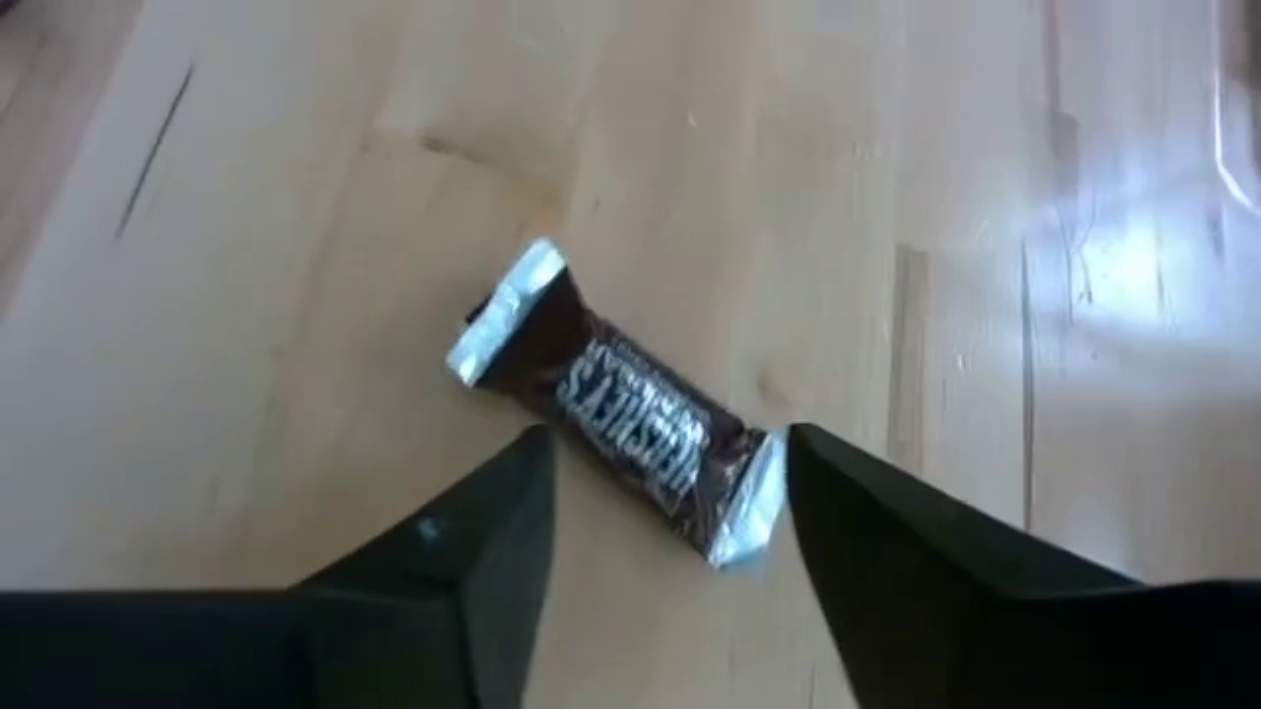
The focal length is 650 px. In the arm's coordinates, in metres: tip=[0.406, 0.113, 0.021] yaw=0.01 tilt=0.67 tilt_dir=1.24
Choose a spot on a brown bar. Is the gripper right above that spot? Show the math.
Brown bar: at (617, 420)
Spot straight below the gripper: (656, 469)
Offset right in the picture: about -0.008 m
Offset up in the picture: about 0.009 m
Picture right, in the arm's axes = (cos(yaw), sin(yaw)) = (cos(0.01), sin(0.01)) = (1.000, 0.010)
Picture up, in the arm's axes = (-sin(yaw), cos(yaw)) = (-0.010, 1.000)
Move = offset right * picture right + offset up * picture up = -0.008 * (1.000, 0.010) + 0.009 * (-0.010, 1.000) = (-0.008, 0.009) m
New position = tip + move = (0.406, 0.113) + (-0.008, 0.009) = (0.398, 0.122) m
Distance to move = sqrt((-0.008)^2 + 0.009^2) = 0.012 m
Lined up (within 0.02 m)? 0.012 < 0.02, so yes
